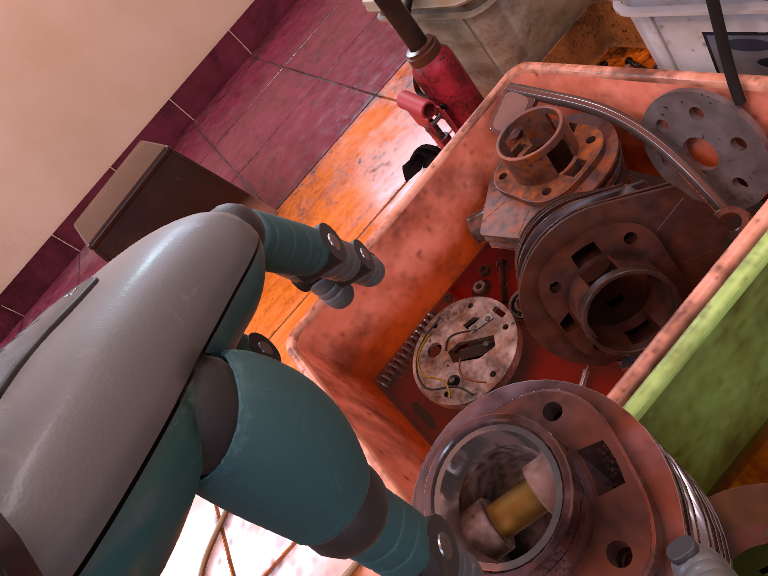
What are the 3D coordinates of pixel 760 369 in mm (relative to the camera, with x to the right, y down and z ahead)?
(234, 51, 328)

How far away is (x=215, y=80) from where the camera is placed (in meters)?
1.79

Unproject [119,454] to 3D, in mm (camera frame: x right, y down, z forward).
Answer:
(-37, 23, 74)

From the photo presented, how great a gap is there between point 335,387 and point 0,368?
1.366ft

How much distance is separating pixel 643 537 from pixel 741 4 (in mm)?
347

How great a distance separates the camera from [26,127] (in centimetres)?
161.2

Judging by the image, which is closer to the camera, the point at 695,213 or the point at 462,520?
the point at 462,520

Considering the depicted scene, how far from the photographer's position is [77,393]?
0.08m

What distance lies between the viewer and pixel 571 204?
15.94 inches

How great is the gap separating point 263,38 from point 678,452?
1.85 metres

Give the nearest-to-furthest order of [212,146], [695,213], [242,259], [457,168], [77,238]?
[242,259] → [695,213] → [457,168] → [212,146] → [77,238]

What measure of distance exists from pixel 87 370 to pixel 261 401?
0.03 meters

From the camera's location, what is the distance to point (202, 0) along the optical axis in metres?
1.68

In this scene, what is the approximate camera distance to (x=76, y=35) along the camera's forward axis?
5.155ft

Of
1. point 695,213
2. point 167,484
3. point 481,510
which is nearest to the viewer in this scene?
point 167,484

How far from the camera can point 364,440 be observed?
412mm

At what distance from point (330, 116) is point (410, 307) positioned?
2.123 feet

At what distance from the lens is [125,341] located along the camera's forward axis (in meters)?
0.09

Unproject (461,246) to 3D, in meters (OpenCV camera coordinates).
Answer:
(0.086, -0.046, 0.588)

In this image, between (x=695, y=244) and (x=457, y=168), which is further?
(x=457, y=168)

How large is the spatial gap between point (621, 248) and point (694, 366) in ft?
0.33

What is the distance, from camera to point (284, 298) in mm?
825

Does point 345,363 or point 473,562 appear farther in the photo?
point 345,363
